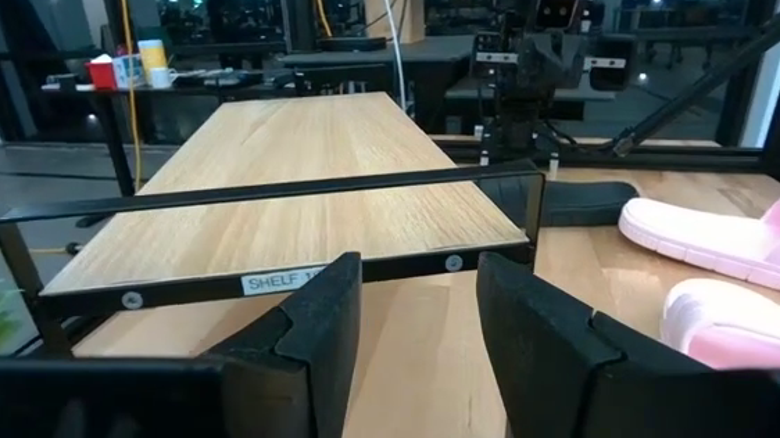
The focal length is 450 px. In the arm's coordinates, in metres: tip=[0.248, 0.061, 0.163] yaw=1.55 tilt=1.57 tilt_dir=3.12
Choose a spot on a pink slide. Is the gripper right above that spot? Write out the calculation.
Pink slide: at (764, 251)
Where the gripper would land: (423, 391)
Offset right in the picture ≈ 0.331 m
Offset up in the picture ≈ 0.268 m
Picture right, in the arm's axes = (cos(yaw), sin(yaw)) = (cos(1.55), sin(1.55)) = (0.021, 1.000)
Picture up, in the arm's axes = (-sin(yaw), cos(yaw)) = (-1.000, 0.021)
Move = offset right × picture right + offset up × picture up = 0.331 × (0.021, 1.000) + 0.268 × (-1.000, 0.021) = (-0.261, 0.337) m
Goal = tip + move = (0.248, 0.061) + (-0.261, 0.337) = (-0.013, 0.398) m
Length of the move = √((-0.261)² + 0.337²) = 0.426 m
Lined up (within 0.02 m)? 0.426 ≥ 0.02, so no
